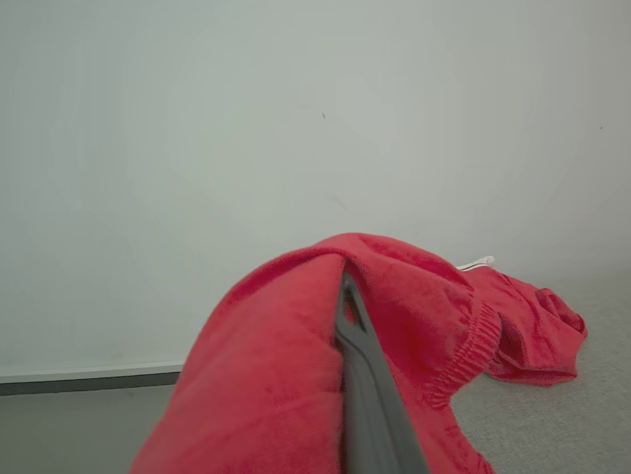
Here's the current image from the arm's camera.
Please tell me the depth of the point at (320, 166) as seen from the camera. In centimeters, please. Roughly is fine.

63 cm

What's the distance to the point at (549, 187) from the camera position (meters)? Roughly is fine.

0.63 m

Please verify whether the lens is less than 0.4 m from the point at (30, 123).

no

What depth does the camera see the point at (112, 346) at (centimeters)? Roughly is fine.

76 cm

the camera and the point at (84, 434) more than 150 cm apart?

no

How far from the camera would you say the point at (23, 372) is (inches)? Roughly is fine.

31 in

